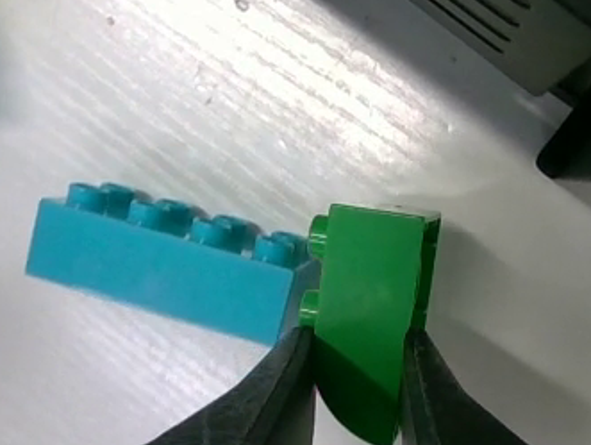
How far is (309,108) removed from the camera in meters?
0.191

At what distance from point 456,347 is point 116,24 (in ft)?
0.419

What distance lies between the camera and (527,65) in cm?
13.2

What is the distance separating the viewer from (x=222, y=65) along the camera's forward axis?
195 millimetres

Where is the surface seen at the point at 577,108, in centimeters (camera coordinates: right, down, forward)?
(7.0, -2.8, 16.7)

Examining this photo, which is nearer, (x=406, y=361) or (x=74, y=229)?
(x=406, y=361)

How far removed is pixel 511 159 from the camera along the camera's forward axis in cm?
18.1

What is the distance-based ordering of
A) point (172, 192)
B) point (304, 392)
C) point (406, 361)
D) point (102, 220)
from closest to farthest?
point (304, 392) < point (406, 361) < point (102, 220) < point (172, 192)

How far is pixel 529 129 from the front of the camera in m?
0.179

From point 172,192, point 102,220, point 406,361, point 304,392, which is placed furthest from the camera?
point 172,192

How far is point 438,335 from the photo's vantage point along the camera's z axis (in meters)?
0.188

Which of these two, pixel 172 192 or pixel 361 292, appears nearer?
pixel 361 292

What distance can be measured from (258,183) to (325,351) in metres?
0.077

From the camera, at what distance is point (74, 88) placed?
20.4 cm

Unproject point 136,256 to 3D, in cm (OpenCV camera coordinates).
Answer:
(-3.7, 0.8, 17.1)

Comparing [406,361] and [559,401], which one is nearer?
[406,361]

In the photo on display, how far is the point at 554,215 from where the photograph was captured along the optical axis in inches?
7.06

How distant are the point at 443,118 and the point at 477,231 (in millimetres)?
31

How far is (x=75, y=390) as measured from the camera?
0.210m

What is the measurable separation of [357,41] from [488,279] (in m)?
0.072

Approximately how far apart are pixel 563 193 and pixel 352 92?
6.2 cm

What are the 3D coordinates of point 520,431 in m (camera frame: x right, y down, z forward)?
(0.062, 0.058, 0.185)
